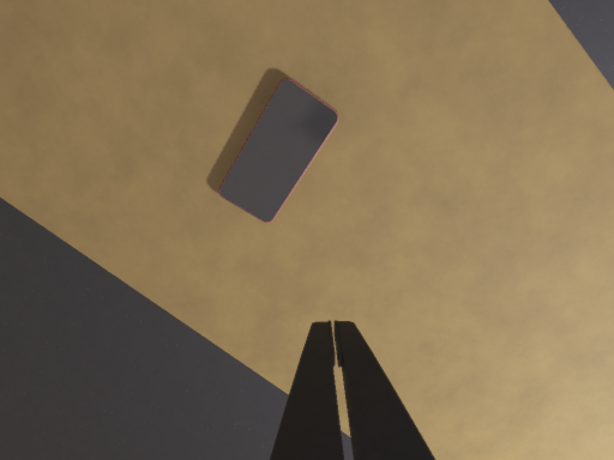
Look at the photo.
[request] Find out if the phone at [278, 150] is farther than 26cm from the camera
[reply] Yep
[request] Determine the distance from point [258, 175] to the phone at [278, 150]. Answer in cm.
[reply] Roughly 3.4cm.
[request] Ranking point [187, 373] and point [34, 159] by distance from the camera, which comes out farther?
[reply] That would be point [187, 373].
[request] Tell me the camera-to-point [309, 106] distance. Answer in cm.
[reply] Estimated at 34.5cm.
